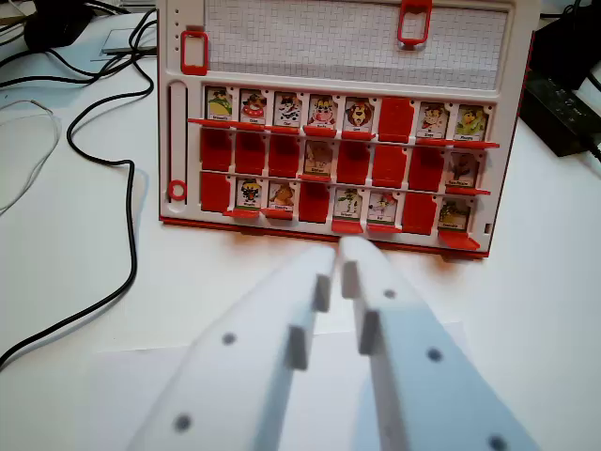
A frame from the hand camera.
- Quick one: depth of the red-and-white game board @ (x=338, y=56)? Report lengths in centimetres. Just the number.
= 27.2
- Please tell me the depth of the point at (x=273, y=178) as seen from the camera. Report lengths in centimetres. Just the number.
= 29.9
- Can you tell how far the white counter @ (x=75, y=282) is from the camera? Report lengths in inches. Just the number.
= 11.4
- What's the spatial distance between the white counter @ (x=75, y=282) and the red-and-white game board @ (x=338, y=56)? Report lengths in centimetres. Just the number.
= 30.1
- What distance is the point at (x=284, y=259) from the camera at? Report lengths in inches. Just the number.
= 11.9
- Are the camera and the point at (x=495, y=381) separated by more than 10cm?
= yes
